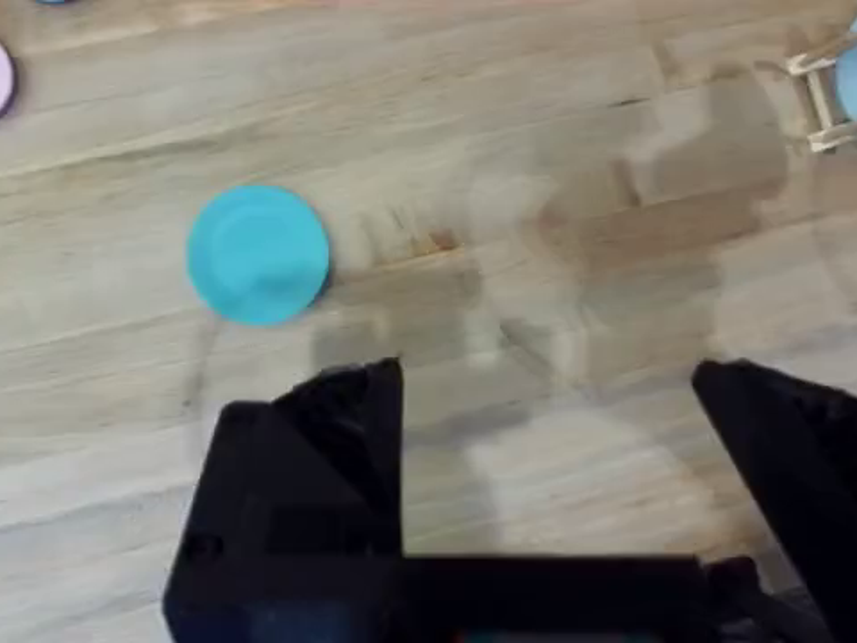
1. Could you tell me the width of the turquoise plate @ (259, 254), in inches?
4.6 in
